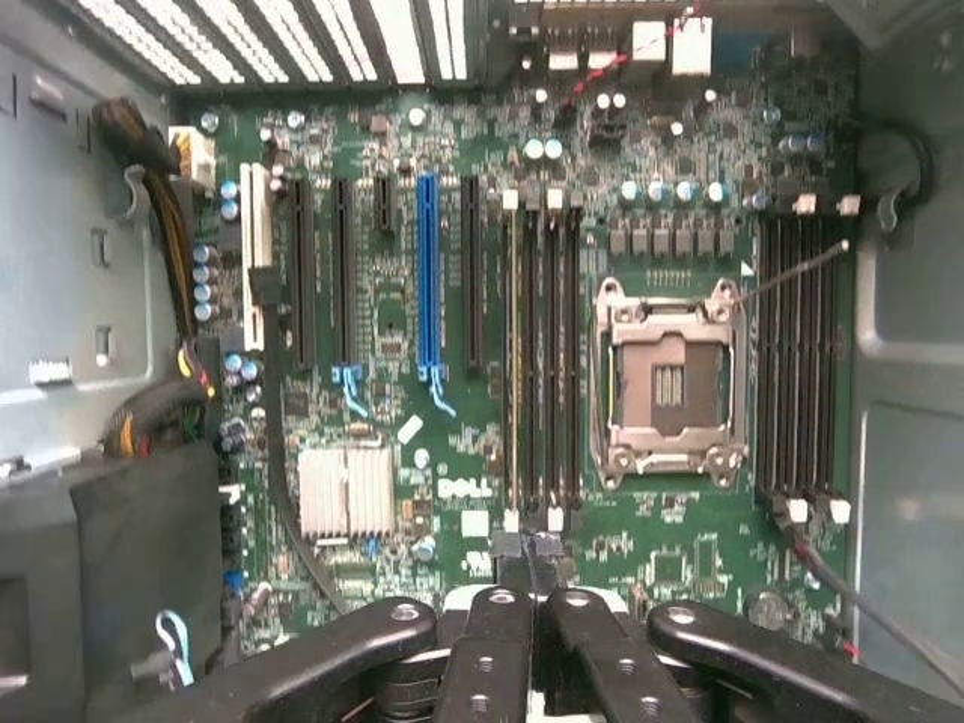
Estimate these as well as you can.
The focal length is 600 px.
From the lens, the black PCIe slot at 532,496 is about 29.0cm away.
